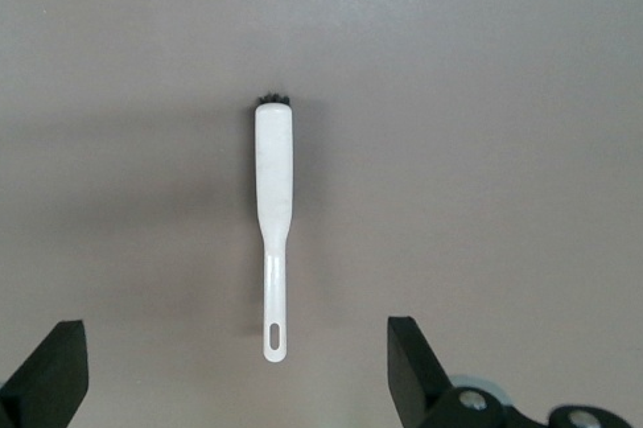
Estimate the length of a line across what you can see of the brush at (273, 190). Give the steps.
Real size ~ 28.8 cm
Edges: (273, 94), (273, 361)
Size in the image = 361 - 94 = 267 px
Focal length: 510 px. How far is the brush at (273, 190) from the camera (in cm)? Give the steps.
Distance from the camera = focal length * real size / size in the image = 510 * 28.8 / 267 = 55.0 cm
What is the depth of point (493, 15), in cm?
54.9
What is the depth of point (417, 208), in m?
0.596
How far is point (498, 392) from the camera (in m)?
0.610
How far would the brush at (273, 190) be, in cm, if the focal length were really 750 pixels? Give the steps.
Distance from the camera = focal length * real size / size in the image = 750 * 28.8 / 267 = 80.9 cm
